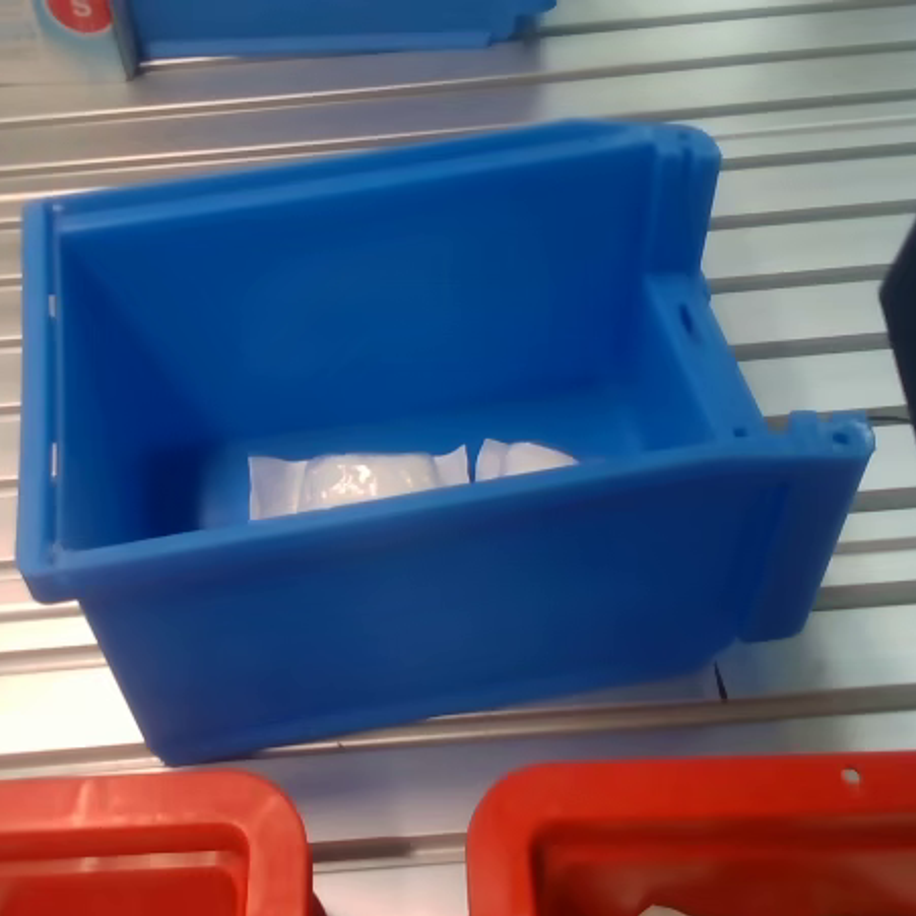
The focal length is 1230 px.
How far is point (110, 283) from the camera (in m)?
0.425
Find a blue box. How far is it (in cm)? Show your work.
Pixel: (439, 295)
Edge pixels: (393, 150), (476, 707)
Size in the image = √((476 - 393)² + (707 - 150)²) = 563 px
Real size ≈ 18.8 cm
Distance = focal length × real size / size in the image = 1230 × 18.8 / 563 = 41.1 cm
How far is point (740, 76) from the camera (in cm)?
63.0
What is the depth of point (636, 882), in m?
0.334
